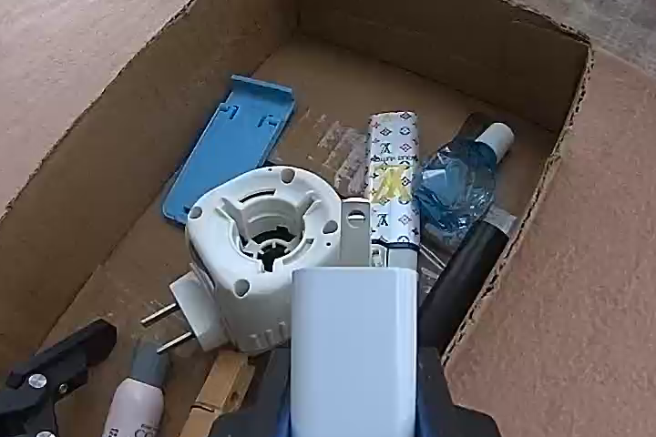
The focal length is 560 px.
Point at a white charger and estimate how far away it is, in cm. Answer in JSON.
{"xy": [352, 347], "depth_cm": 9.8}
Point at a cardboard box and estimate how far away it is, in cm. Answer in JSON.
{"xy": [367, 35], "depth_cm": 27.2}
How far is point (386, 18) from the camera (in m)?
0.257
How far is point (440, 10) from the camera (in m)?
0.233
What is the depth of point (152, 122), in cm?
24.2
